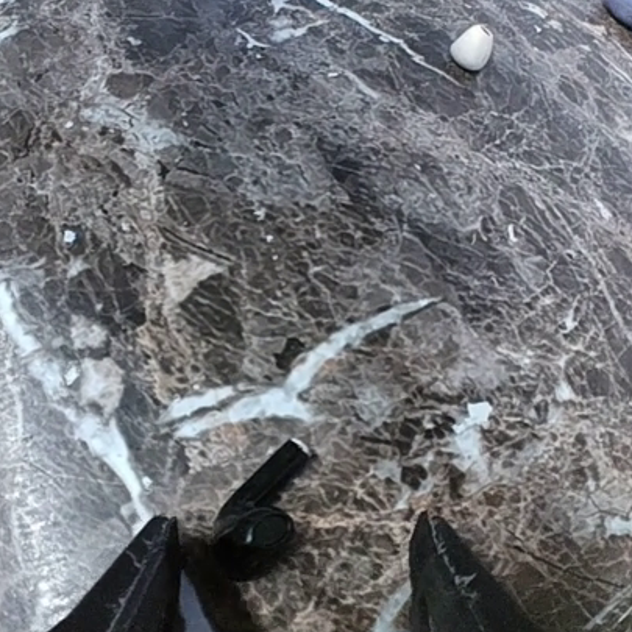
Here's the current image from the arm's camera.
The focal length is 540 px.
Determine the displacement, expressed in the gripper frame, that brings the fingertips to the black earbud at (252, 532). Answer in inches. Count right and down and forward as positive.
(-0.3, -0.1, +0.1)

